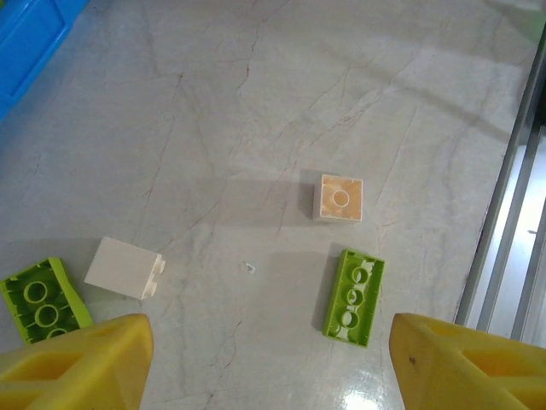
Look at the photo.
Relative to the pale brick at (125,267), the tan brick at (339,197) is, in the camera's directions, 14 cm to the right, 5 cm up and 3 cm forward.
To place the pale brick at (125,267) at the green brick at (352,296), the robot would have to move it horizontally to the right in the image.
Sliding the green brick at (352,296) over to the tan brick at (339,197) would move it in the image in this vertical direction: up.
